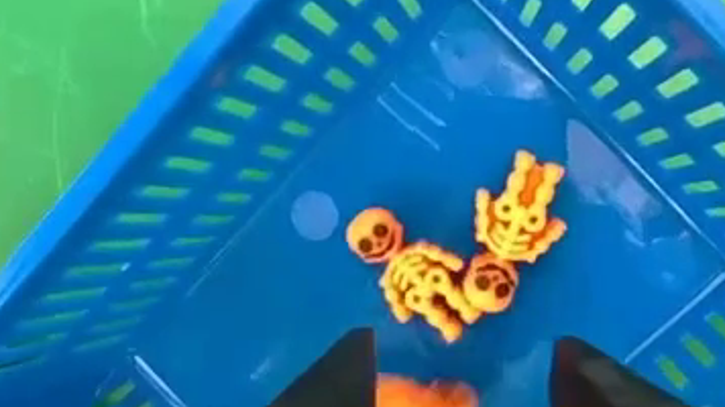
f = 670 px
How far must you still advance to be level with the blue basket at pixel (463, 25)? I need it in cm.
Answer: Approx. 5 centimetres.
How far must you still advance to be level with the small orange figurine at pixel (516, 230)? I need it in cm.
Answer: Approx. 3 centimetres.
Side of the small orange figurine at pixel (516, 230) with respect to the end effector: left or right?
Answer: From what I can see, right.
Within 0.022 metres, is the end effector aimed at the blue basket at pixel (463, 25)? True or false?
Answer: False
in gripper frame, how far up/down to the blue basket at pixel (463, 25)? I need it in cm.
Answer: You'd move 5 centimetres up.
